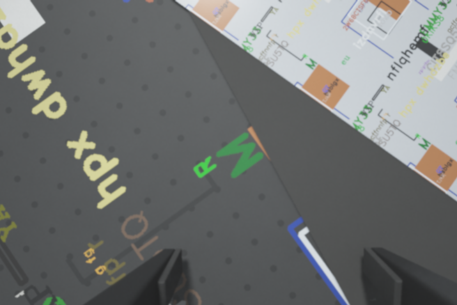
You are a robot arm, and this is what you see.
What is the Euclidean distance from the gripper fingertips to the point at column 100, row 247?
7.2 cm.
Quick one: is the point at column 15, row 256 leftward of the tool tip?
Yes
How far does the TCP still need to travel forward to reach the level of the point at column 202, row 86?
1.6 cm or so.
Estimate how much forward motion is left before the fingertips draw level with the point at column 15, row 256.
0.6 cm or so.
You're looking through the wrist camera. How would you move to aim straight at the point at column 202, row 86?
2.9 cm left and 6.9 cm up, roughly.
